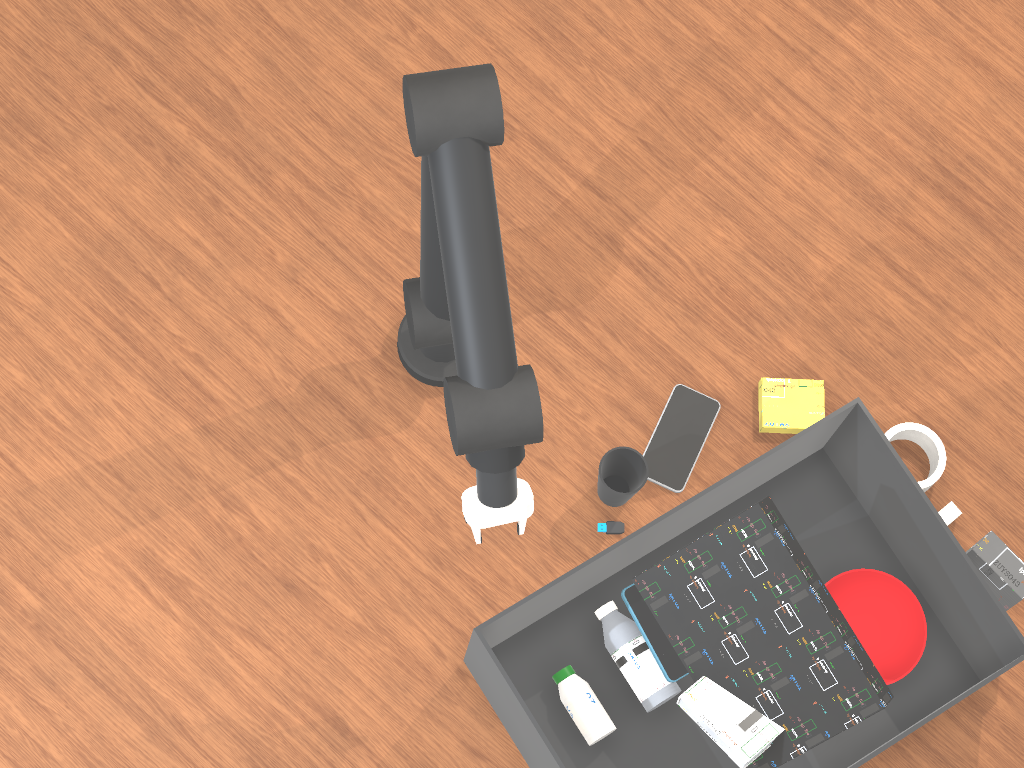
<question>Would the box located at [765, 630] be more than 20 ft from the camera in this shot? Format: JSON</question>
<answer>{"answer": false}</answer>
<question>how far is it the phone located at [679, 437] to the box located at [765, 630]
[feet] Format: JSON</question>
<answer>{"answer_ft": 1.2}</answer>
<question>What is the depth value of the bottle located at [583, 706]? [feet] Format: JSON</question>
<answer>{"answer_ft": 9.6}</answer>
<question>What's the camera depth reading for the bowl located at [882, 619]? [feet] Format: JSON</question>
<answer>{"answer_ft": 10.0}</answer>
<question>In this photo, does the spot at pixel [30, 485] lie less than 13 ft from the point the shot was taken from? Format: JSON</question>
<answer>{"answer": true}</answer>
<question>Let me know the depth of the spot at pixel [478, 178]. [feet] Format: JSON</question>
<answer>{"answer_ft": 8.4}</answer>
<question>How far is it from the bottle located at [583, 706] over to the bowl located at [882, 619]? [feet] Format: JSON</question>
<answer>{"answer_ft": 1.5}</answer>
